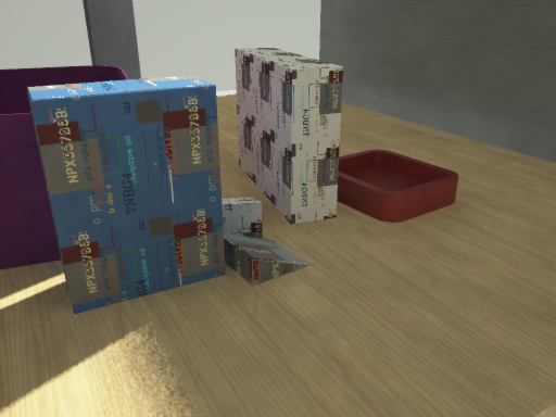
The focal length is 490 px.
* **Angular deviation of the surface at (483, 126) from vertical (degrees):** 0
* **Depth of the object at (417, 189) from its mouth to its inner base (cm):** 2
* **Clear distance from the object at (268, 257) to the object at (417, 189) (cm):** 10
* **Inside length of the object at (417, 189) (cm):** 10
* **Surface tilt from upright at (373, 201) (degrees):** 0
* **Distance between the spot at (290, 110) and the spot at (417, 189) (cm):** 14
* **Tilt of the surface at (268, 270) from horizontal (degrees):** 90
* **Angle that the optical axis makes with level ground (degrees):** 23
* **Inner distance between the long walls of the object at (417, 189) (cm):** 9
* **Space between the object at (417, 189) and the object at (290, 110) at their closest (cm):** 1
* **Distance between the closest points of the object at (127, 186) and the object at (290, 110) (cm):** 8
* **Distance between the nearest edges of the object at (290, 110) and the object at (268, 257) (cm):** 3
